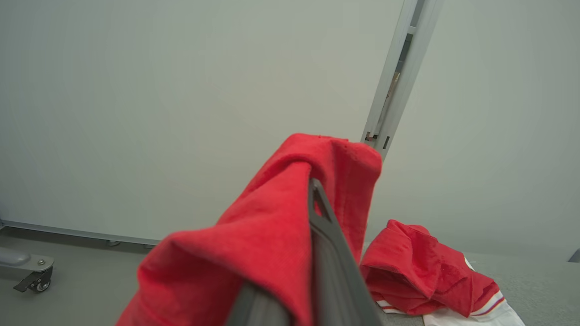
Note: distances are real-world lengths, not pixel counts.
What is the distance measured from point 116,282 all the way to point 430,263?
0.755 meters

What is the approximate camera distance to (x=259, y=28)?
51.4cm

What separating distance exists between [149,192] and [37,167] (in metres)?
0.279

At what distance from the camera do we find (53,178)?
23.98 inches

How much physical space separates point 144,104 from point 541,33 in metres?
0.959

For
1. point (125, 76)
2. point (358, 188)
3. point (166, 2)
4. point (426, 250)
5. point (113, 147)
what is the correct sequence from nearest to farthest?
1. point (358, 188)
2. point (426, 250)
3. point (166, 2)
4. point (125, 76)
5. point (113, 147)

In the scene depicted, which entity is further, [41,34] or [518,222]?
[518,222]

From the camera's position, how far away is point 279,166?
0.352 feet

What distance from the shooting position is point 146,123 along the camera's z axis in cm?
57.6

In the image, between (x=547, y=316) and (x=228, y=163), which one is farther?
(x=228, y=163)

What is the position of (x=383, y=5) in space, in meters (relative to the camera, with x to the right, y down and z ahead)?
(0.202, -0.341, 0.515)

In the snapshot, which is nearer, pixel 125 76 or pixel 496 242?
pixel 125 76

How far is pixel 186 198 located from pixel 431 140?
0.678m

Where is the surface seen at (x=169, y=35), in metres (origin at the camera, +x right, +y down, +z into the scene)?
(-0.252, -0.267, 0.506)

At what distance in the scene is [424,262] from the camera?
0.290 meters

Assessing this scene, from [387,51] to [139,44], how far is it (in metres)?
0.544

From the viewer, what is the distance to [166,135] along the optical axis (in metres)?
0.591

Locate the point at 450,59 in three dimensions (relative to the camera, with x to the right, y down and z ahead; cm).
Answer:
(38.0, -24.5, 56.0)

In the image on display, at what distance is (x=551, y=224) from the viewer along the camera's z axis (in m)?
0.772

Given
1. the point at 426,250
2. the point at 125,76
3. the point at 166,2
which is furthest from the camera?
the point at 125,76

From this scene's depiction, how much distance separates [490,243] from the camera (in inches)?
30.95

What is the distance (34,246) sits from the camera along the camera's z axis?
678mm

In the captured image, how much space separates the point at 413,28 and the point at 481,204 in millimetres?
566
